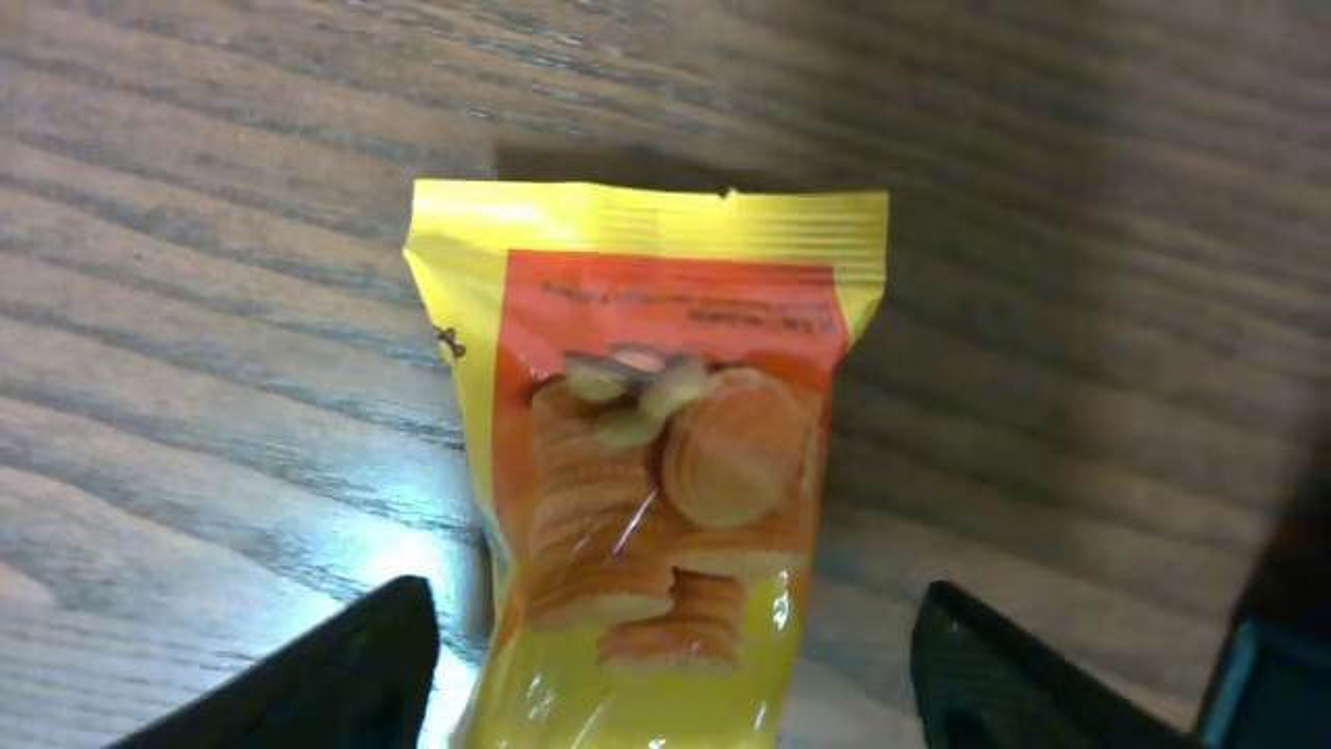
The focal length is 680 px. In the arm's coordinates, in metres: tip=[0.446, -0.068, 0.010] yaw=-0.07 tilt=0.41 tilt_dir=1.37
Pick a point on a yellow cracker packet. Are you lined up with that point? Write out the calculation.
Yellow cracker packet: at (666, 417)
Where the gripper would land: (664, 613)
Gap right in the picture: about -0.001 m
Gap up in the picture: about 0.029 m
Picture right, in the arm's axes = (cos(yaw), sin(yaw)) = (cos(-0.07), sin(-0.07)) = (0.998, -0.070)
Picture up, in the arm's axes = (-sin(yaw), cos(yaw)) = (0.070, 0.998)
Move = gap right * picture right + gap up * picture up = -0.001 * (0.998, -0.070) + 0.029 * (0.070, 0.998) = (0.001, 0.029) m
Goal = tip + move = (0.446, -0.068) + (0.001, 0.029) = (0.447, -0.039) m
Distance to move = sqrt(0.001^2 + 0.029^2) = 0.029 m
Lined up (within 0.02 m)? 0.029 >= 0.02, so no
